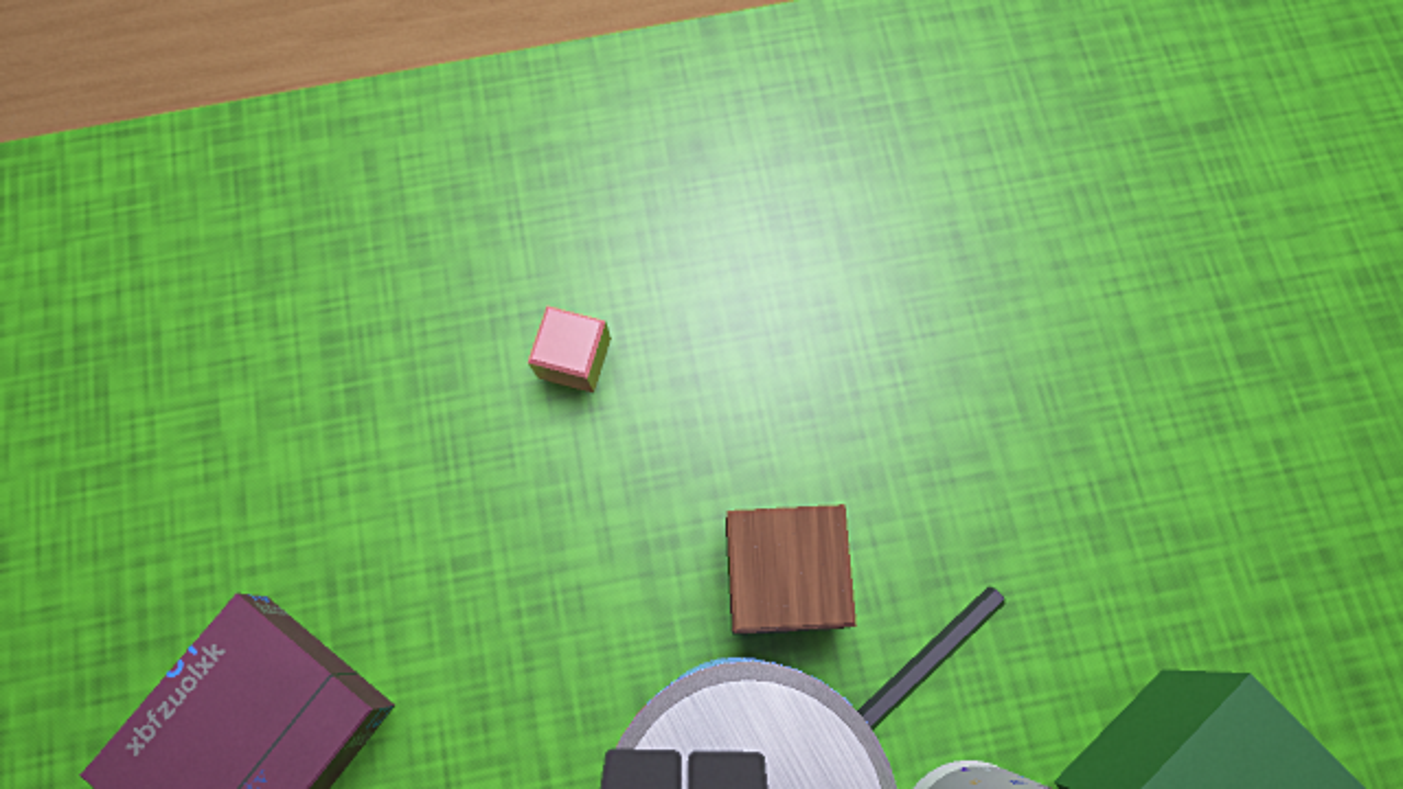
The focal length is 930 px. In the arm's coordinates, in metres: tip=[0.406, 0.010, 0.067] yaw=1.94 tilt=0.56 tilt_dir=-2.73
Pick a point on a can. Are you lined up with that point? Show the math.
Can: at (766, 722)
Where the gripper would land: (696, 721)
Gap right in the image ≈ 0.015 m
Gap up in the image ≈ 0.001 m
Image right, in the arm's axes = (cos(yaw), sin(yaw)) = (cos(1.94), sin(1.94)) = (-0.361, 0.933)
Image up, in the arm's axes = (-sin(yaw), cos(yaw)) = (-0.933, -0.361)
Move = gap right × image right + gap up × image up = 0.015 × (-0.361, 0.933) + 0.001 × (-0.933, -0.361) = (-0.006, 0.014) m
Target = tip + move = (0.406, 0.010) + (-0.006, 0.014) = (0.400, 0.024) m
Distance to move = √((-0.006)² + 0.014²) = 0.015 m
Lined up (within 0.02 m)? 0.015 < 0.02, so yes
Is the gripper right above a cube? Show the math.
Cube: at (790, 568)
Where the gripper would land: (696, 721)
Gap right in the image ≈ 0.028 m
Gap up in the image ≈ 0.041 m
Image right, in the arm's axes = (cos(yaw), sin(yaw)) = (cos(1.94), sin(1.94)) = (-0.361, 0.933)
Image up, in the arm's axes = (-sin(yaw), cos(yaw)) = (-0.933, -0.361)
Move = gap right × image right + gap up × image up = 0.028 × (-0.361, 0.933) + 0.041 × (-0.933, -0.361) = (-0.048, 0.011) m
Target = tip + move = (0.406, 0.010) + (-0.048, 0.011) = (0.358, 0.021) m
Distance to move = √((-0.048)² + 0.011²) = 0.049 m
Lined up (within 0.02 m)? 0.049 ≥ 0.02, so no
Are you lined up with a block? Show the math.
Block: at (571, 349)
Where the gripper would land: (696, 721)
Gap right in the image ≈ -0.049 m
Gap up in the image ≈ 0.118 m
Image right, in the arm's axes = (cos(yaw), sin(yaw)) = (cos(1.94), sin(1.94)) = (-0.361, 0.933)
Image up, in the arm's axes = (-sin(yaw), cos(yaw)) = (-0.933, -0.361)
Move = gap right × image right + gap up × image up = -0.049 × (-0.361, 0.933) + 0.118 × (-0.933, -0.361) = (-0.092, -0.088) m
Target = tip + move = (0.406, 0.010) + (-0.092, -0.088) = (0.314, -0.078) m
Distance to move = √((-0.092)² + (-0.088)²) = 0.127 m
Lined up (within 0.02 m)? 0.127 ≥ 0.02, so no
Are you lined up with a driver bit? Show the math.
Driver bit: at (930, 656)
Where the gripper would land: (696, 721)
Gap right in the image ≈ 0.078 m
Gap up in the image ≈ 0.015 m
Image right, in the arm's axes = (cos(yaw), sin(yaw)) = (cos(1.94), sin(1.94)) = (-0.361, 0.933)
Image up, in the arm's axes = (-sin(yaw), cos(yaw)) = (-0.933, -0.361)
Move = gap right × image right + gap up × image up = 0.078 × (-0.361, 0.933) + 0.015 × (-0.933, -0.361) = (-0.042, 0.067) m
Target = tip + move = (0.406, 0.010) + (-0.042, 0.067) = (0.364, 0.077) m
Distance to move = √((-0.042)² + 0.067²) = 0.079 m
Lined up (within 0.02 m)? 0.079 ≥ 0.02, so no
